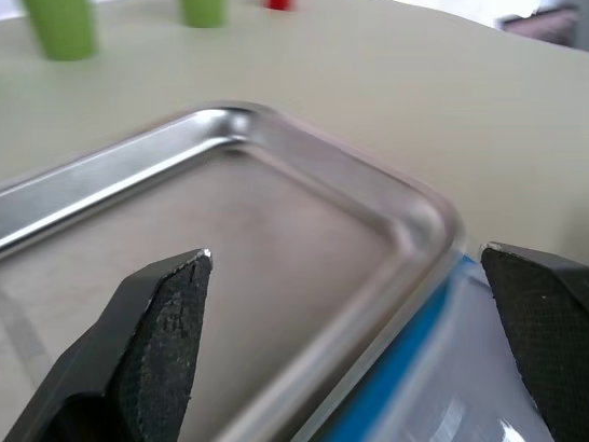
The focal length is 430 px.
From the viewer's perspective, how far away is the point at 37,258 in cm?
21.9

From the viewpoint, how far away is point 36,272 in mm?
211

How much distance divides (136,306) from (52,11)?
1.435ft

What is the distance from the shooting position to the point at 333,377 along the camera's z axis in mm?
164

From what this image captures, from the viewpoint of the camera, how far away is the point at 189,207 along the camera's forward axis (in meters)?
0.26

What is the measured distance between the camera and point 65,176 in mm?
242

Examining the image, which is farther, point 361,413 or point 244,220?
point 244,220

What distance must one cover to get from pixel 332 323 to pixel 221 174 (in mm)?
136

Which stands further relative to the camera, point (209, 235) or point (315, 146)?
point (315, 146)

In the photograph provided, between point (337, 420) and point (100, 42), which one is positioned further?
point (100, 42)

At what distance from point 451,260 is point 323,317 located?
0.07 m

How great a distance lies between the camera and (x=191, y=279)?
0.09 m

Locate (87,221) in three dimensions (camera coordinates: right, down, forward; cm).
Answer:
(-11.7, 0.0, 24.2)

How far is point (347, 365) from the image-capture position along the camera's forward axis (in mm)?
165

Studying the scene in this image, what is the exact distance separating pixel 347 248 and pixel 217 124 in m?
0.14

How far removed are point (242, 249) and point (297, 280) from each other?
1.45 inches

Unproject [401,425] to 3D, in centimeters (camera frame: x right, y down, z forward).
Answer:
(3.8, 7.3, 14.9)

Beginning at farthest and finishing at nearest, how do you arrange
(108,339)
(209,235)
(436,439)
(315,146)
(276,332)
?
(315,146), (209,235), (276,332), (436,439), (108,339)

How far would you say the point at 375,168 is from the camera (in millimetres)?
265

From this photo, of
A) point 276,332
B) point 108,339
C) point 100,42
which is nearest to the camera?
point 108,339

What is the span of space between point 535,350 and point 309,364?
0.362 ft

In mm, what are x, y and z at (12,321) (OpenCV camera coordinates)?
(-125, 45, 189)

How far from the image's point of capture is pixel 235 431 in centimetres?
15.4
